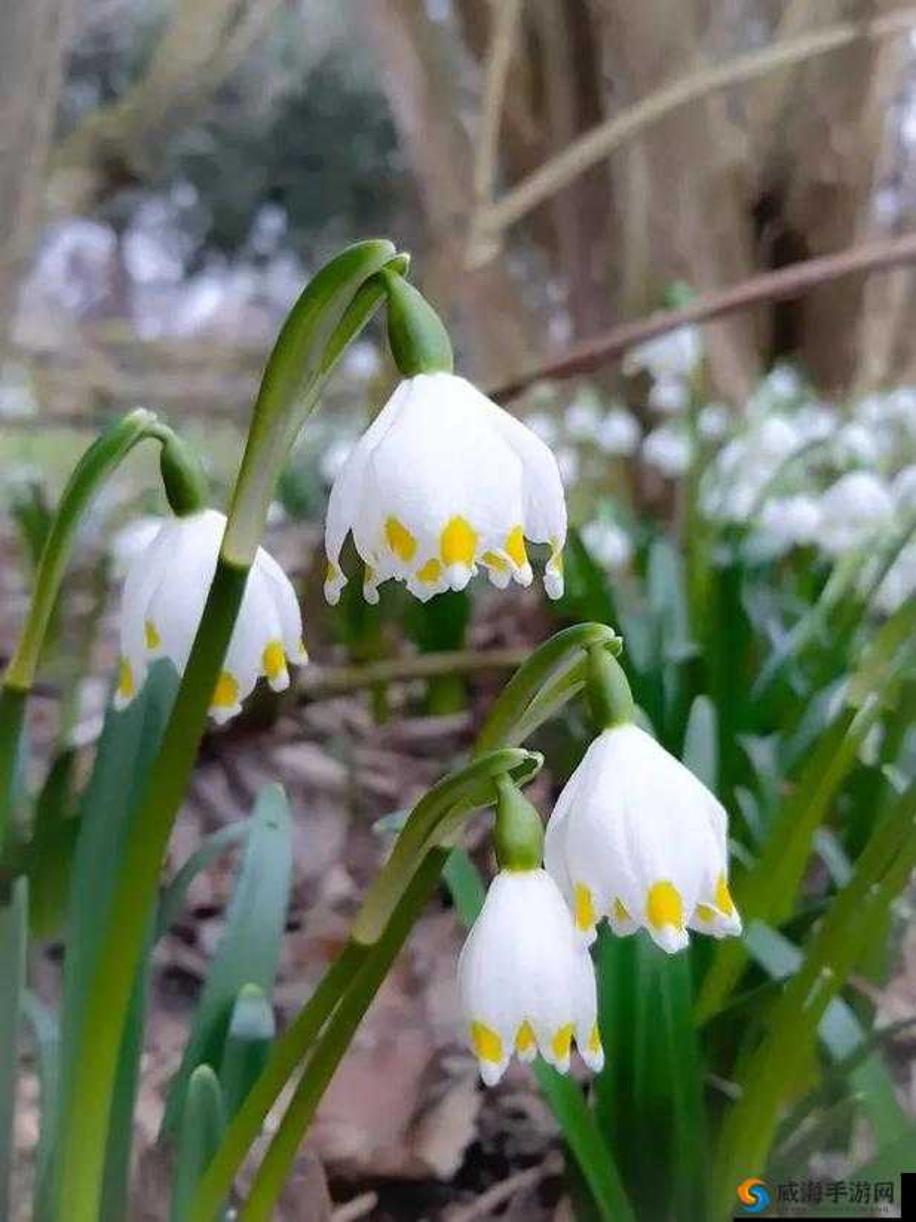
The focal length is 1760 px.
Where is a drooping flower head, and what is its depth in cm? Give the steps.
Location: (640, 842)
Edges: (593, 676), (685, 946)
Apparent size = sqrt((685 - 593)^2 + (946 - 676)^2) = 285 px
Real size ≈ 3.0 cm
Distance = focal length * real size / apparent size = 1760 * 3.0 / 285 = 18.5 cm
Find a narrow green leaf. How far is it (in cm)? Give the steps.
Location: (242, 940)
Edges: (174, 1130), (287, 801)
Apparent size = sqrt((287 - 174)^2 + (1130 - 801)^2) = 348 px
Real size ≈ 5.1 cm
Distance = focal length * real size / apparent size = 1760 * 5.1 / 348 = 25.8 cm
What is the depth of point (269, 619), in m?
0.22
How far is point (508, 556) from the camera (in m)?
0.18
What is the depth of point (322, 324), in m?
0.18
